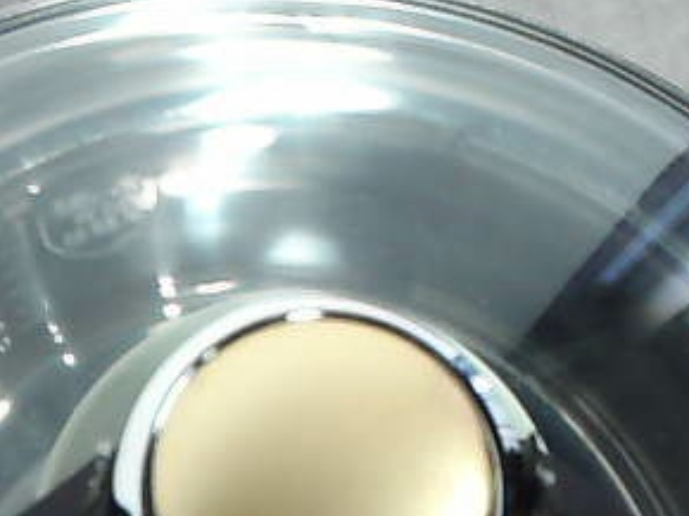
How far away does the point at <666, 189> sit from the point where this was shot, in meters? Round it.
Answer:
Roughly 0.19 meters.
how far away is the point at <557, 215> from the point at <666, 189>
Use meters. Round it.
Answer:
That's roughly 0.02 meters.
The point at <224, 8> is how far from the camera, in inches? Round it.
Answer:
8 inches.
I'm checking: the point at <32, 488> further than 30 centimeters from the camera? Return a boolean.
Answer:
false
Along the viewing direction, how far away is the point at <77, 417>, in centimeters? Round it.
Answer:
15 centimeters.
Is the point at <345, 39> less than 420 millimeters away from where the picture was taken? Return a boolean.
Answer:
true
